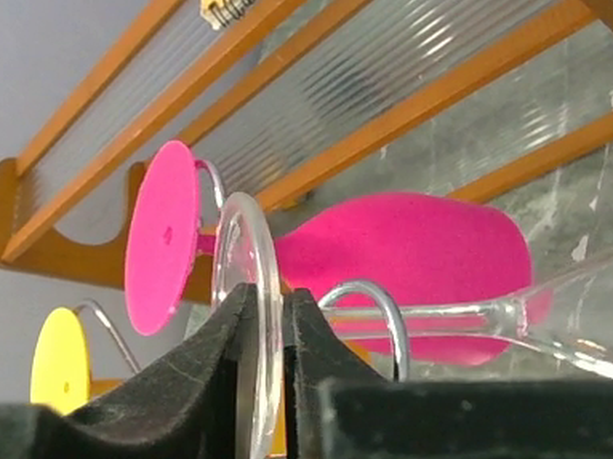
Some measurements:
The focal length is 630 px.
does the spot at pixel (468, 42) exceed 83 centimetres in distance from the camera
Write 1 for yes and 0 for no. 0
Calculate the distance from the spot at pixel (226, 443) to the spot at pixel (117, 280). Measure in cm. Answer in a sentence. Between the spot at pixel (226, 443) and the spot at pixel (117, 280), the distance is 54.4 centimetres.
Guess how far the spot at pixel (271, 327) is from the lens. Measure in cm. Answer in a sentence. The distance between the lens and the spot at pixel (271, 327) is 14.9 centimetres.
Looking at this photo, what's the depth of the spot at pixel (448, 64)? Measure in cm. Answer in a sentence. The depth of the spot at pixel (448, 64) is 40.5 centimetres.
Out of the spot at pixel (226, 443) and the spot at pixel (172, 136), which is closer in? Answer in a sentence. Between the spot at pixel (226, 443) and the spot at pixel (172, 136), the one closer to the camera is the spot at pixel (226, 443).
Tell me the distance from the viewpoint to the spot at pixel (117, 280). Measure in cm. Answer in a sentence. The spot at pixel (117, 280) sits 61.1 centimetres from the camera.
Can you tell how far the spot at pixel (340, 240) is from the camera? Measure in cm. Answer in a sentence. The distance from the camera to the spot at pixel (340, 240) is 27.0 centimetres.
